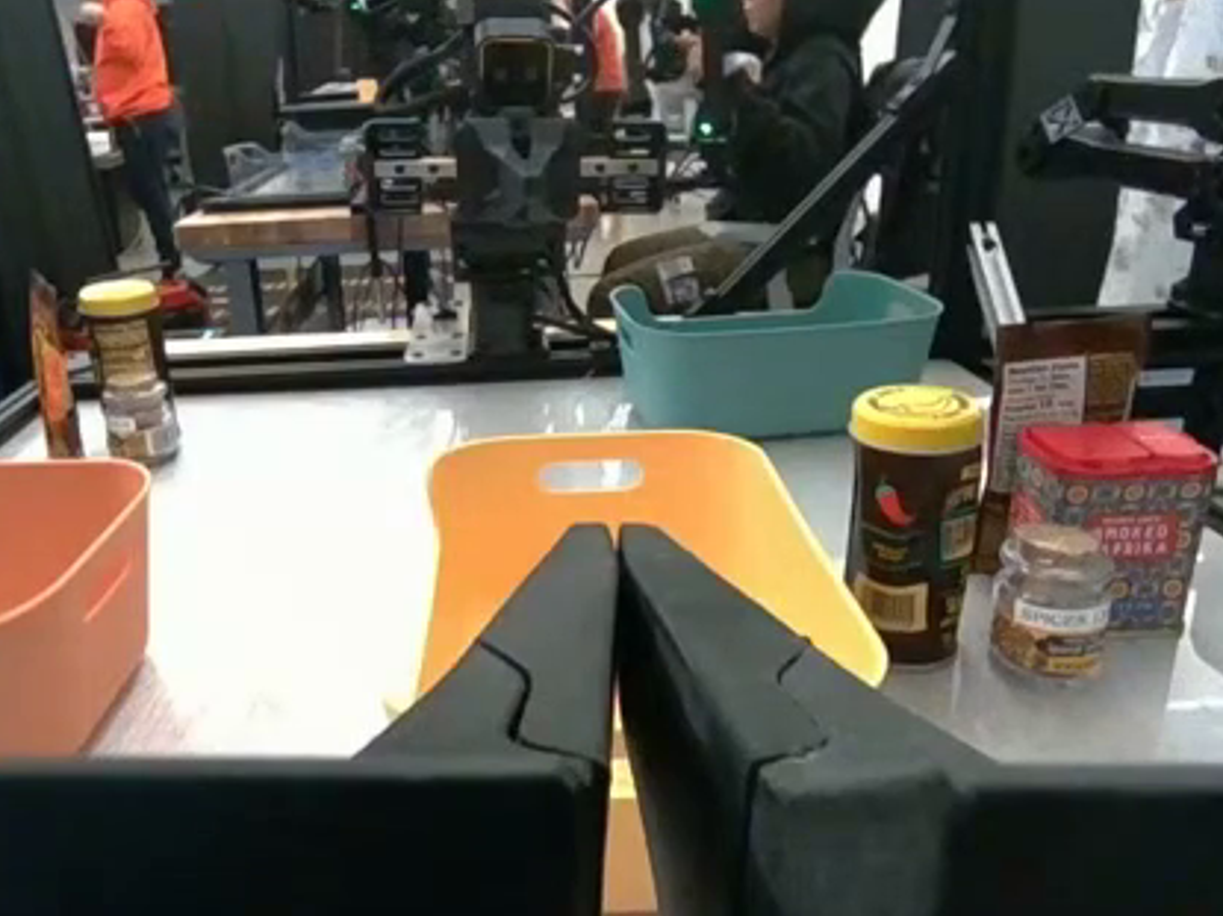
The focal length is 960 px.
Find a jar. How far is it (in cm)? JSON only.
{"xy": [1053, 564], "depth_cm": 36.0}
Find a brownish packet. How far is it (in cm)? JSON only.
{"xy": [1068, 369], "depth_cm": 42.0}
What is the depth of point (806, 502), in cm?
54.0
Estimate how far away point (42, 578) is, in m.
0.433
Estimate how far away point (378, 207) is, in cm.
57.8
